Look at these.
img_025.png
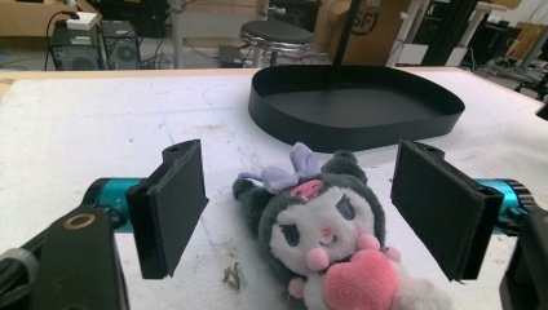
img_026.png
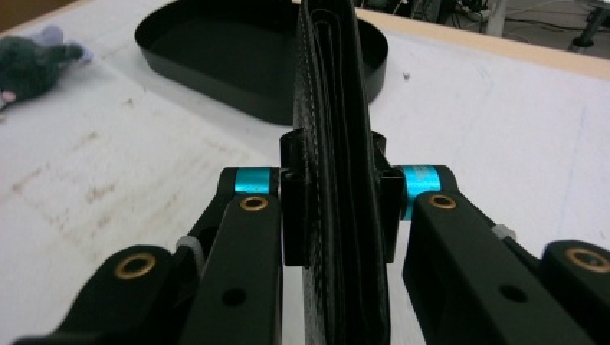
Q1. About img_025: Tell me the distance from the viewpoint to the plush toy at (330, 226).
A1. About 12.3 centimeters.

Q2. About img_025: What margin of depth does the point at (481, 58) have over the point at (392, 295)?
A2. 335.9 centimeters.

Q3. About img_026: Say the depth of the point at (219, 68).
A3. Depth: 33.7 centimeters.

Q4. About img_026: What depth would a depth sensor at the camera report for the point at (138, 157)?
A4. About 26.1 centimeters.

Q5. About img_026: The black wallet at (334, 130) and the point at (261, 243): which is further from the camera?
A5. The black wallet at (334, 130) is more distant.

